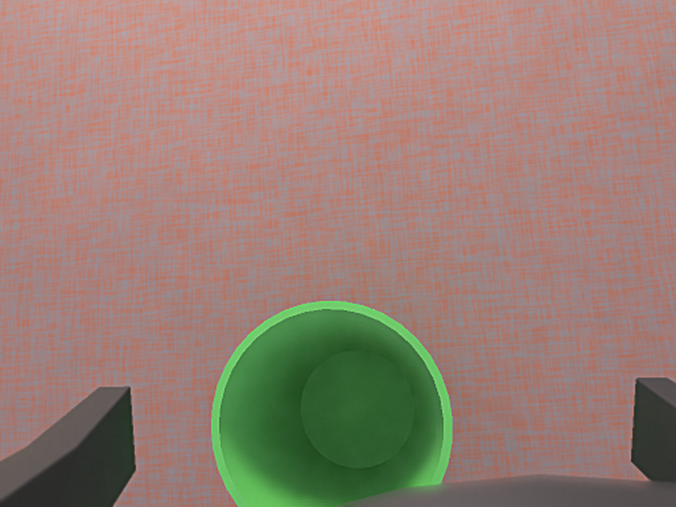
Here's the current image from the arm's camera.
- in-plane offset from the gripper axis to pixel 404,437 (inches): right by 1, then down by 3
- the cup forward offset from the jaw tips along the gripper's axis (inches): 6
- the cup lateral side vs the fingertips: left
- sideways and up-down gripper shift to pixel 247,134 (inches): left by 2, then up by 3
